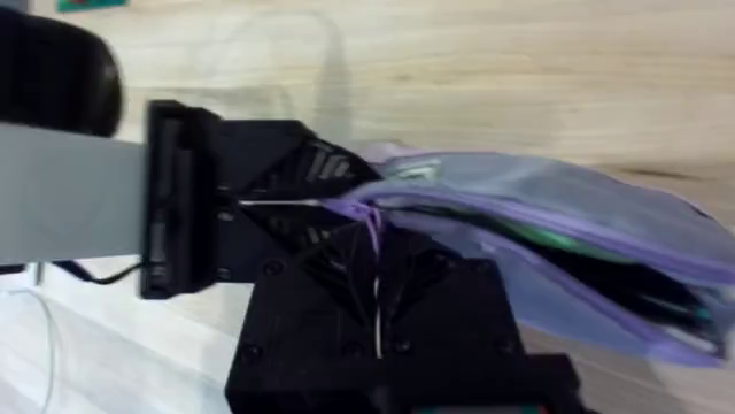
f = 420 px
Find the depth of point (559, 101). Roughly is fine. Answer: 26 cm
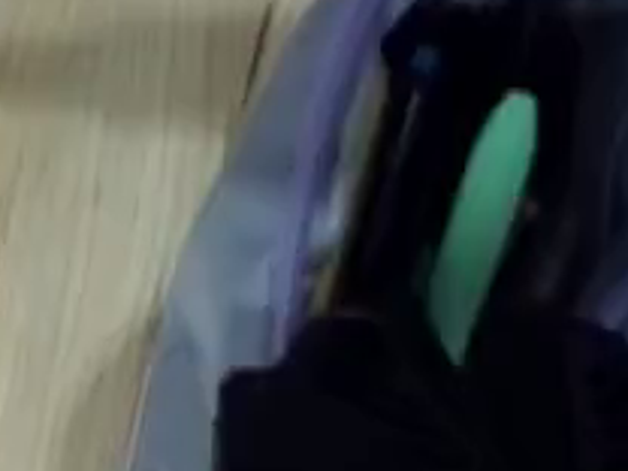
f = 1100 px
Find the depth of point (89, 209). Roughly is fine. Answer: 30 cm
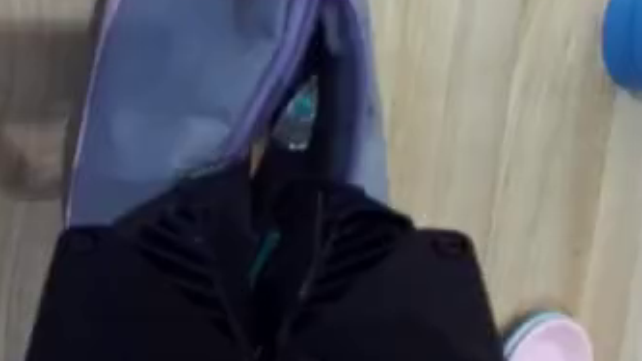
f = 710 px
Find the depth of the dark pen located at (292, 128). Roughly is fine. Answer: 21 cm
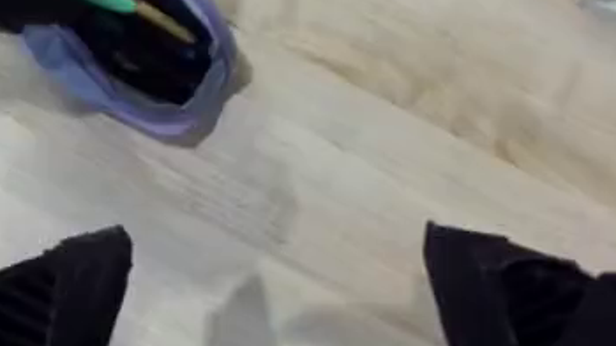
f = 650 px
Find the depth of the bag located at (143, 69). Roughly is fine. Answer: 43 cm
